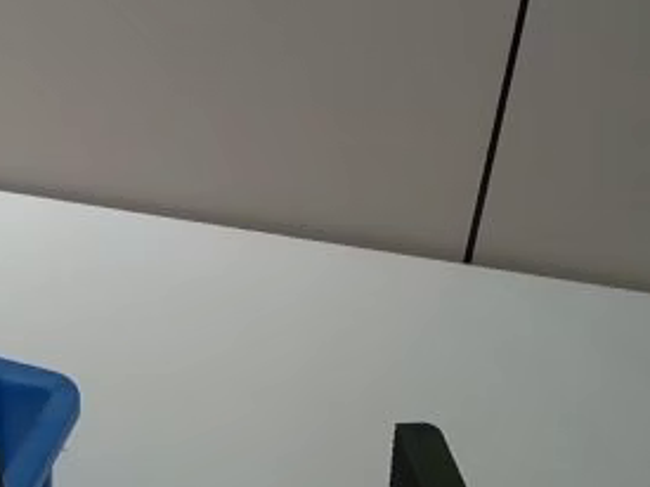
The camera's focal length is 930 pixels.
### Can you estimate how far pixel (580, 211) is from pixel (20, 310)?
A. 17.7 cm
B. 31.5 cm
B

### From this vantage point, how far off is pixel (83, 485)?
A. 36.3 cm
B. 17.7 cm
A

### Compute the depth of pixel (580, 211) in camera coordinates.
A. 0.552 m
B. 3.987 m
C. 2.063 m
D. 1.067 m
A

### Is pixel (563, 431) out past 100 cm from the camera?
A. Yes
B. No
B

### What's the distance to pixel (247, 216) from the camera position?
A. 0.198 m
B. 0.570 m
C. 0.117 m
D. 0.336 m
B

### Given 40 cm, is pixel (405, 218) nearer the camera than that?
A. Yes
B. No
B

